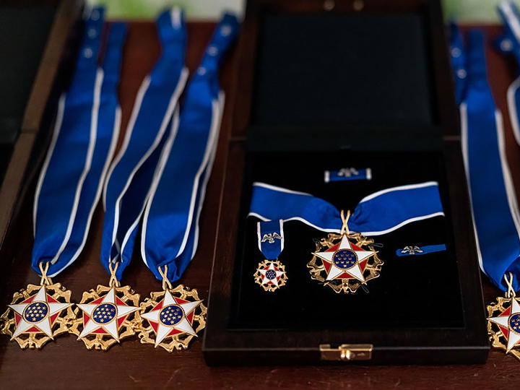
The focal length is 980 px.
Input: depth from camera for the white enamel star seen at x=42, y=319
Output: It's about 0.724 m away.
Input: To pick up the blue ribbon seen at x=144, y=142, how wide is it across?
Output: 0.031 m, roughly.
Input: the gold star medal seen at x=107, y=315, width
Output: About 0.054 m.
